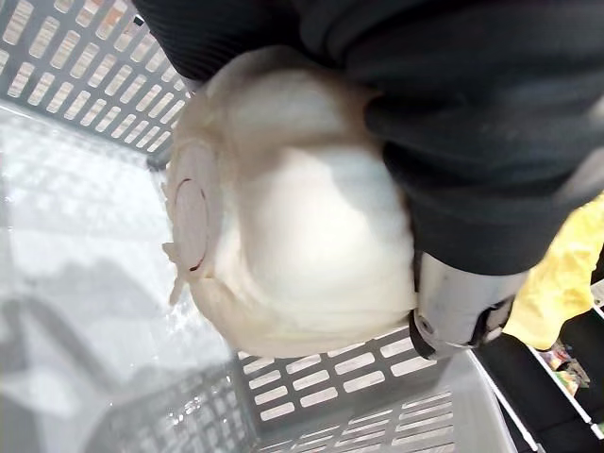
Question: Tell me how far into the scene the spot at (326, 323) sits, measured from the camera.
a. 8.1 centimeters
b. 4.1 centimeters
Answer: a

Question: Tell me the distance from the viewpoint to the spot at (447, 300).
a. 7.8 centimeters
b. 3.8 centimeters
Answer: a

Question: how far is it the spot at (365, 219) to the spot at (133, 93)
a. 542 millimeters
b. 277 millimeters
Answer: b

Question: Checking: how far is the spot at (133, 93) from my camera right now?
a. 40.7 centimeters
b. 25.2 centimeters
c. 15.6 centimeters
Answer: b

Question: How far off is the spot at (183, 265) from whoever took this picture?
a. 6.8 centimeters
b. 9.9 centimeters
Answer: b

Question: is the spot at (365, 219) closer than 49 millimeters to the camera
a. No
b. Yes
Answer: a

